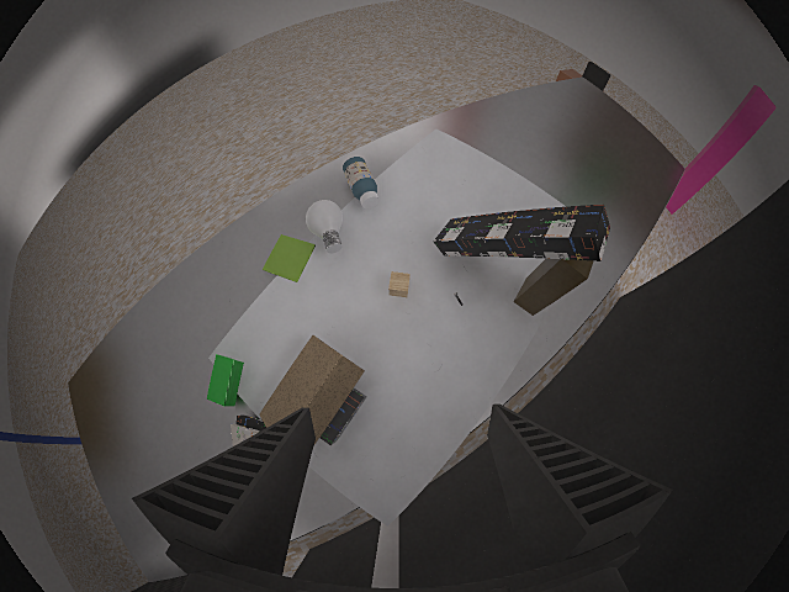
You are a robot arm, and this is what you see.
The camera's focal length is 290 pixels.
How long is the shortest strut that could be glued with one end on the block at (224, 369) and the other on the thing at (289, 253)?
15 cm
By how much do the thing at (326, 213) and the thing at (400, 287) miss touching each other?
8 cm
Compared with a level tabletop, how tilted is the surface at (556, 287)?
90 degrees
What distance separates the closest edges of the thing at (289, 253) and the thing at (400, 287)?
14 cm
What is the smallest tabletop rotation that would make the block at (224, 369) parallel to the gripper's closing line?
79 degrees
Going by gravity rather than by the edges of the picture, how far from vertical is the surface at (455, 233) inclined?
41 degrees
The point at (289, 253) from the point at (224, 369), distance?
21 cm
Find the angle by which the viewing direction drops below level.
71 degrees
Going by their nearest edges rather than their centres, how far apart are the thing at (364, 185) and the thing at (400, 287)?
13 cm
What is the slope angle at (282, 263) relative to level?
0 degrees
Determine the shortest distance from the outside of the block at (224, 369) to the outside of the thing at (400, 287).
24 cm
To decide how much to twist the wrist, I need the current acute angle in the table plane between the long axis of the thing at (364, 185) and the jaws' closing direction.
69 degrees
